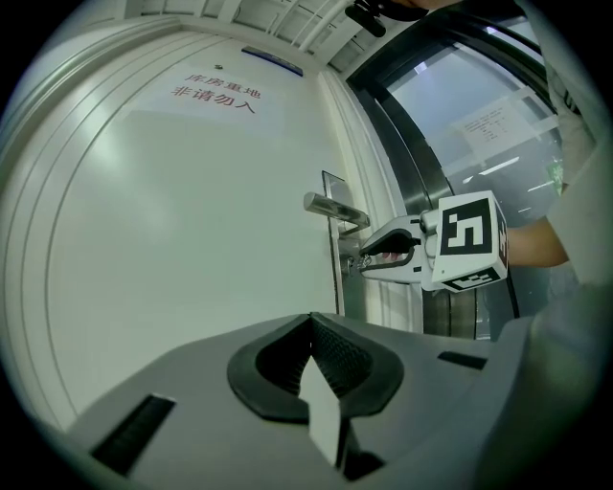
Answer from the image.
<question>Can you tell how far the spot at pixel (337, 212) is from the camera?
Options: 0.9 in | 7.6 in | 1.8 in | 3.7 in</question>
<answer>7.6 in</answer>
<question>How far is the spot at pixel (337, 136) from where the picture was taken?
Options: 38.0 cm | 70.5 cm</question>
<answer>38.0 cm</answer>
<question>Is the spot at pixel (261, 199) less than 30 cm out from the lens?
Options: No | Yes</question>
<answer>Yes</answer>
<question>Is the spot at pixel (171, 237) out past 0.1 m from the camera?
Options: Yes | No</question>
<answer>Yes</answer>
